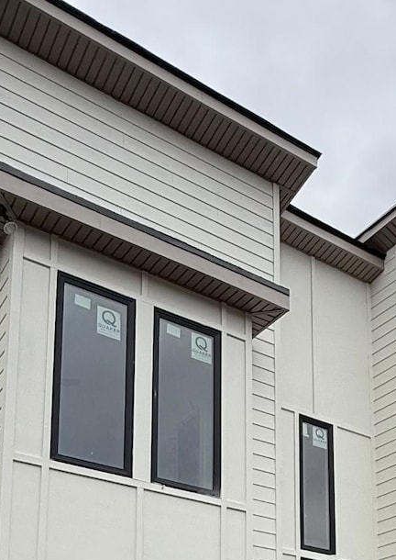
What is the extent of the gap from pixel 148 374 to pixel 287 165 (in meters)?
3.10

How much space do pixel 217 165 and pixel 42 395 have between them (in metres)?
3.42

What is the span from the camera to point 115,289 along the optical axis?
315 inches

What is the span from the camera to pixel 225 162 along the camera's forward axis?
969 cm

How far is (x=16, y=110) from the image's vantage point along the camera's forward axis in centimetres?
818

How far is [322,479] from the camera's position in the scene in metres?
10.3

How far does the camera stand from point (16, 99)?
26.9 feet

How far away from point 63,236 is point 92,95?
1674 millimetres

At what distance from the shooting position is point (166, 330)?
8.30 m

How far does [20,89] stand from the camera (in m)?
8.27

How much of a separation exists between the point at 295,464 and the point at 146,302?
9.78 ft

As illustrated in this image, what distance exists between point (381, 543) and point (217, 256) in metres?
3.93

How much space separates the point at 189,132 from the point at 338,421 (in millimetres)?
3749

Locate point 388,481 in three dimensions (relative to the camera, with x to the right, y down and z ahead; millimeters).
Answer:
(2189, 2311, 10703)

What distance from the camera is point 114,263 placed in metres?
8.05

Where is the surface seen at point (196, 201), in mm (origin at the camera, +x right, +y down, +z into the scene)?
(-11, -748, 9243)

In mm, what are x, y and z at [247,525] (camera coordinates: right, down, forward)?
(433, 2165, 8218)

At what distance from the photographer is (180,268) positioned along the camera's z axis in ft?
27.2
